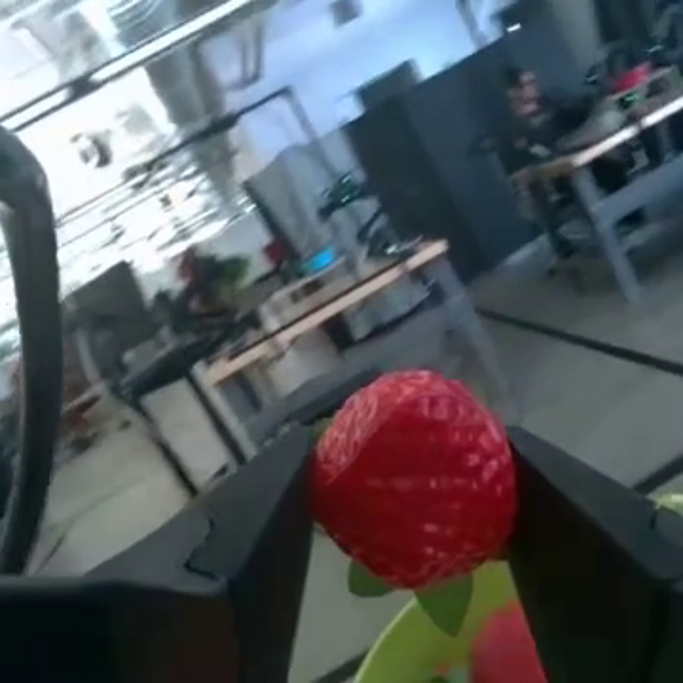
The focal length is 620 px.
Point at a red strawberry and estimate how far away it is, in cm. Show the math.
Location: (414, 492)
Endpoints: (343, 408), (492, 557)
Apparent span = sqrt((492 - 343)^2 + (557 - 408)^2) = 211 px
Physical span ≈ 3.1 cm
Distance = focal length * physical span / apparent span = 620 * 3.1 / 211 = 9.1 cm
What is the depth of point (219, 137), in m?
4.144
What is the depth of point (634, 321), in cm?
312.2
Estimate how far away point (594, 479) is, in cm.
8.3
